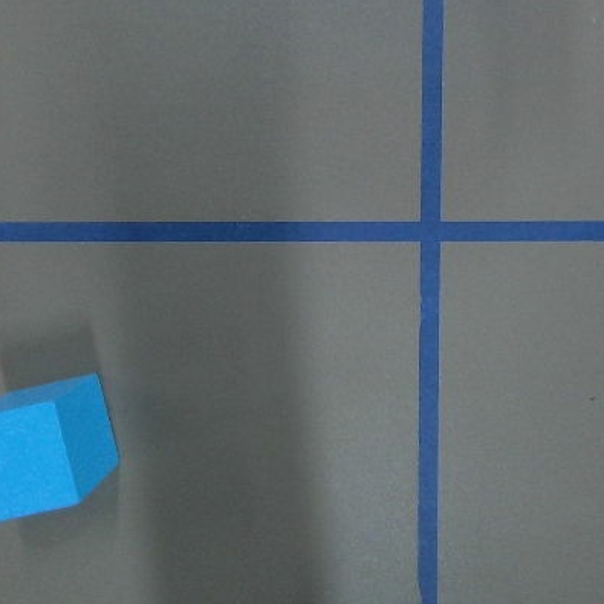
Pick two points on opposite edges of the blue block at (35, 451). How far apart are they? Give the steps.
Physical size ≈ 5.8 cm
Opposite edges: (21, 391), (50, 510)
Apparent size = √((50 - 21)² + (510 - 391)²) = 122 px
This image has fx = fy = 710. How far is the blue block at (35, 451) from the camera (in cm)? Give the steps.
Distance = focal length × physical size / apparent size = 710 × 5.8 / 122 = 33.8 cm
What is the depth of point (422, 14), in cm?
34.7
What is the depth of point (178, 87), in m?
0.351
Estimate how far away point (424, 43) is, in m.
0.348
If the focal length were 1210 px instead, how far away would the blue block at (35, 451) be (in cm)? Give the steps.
Distance = focal length × physical size / apparent size = 1210 × 5.8 / 122 = 57.5 cm
